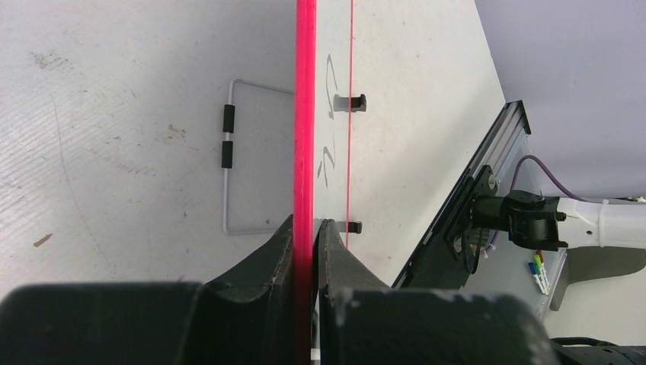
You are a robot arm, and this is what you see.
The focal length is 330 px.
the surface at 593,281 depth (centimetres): 221.3
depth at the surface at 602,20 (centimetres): 55.5
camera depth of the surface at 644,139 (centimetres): 64.0
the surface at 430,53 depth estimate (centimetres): 52.3
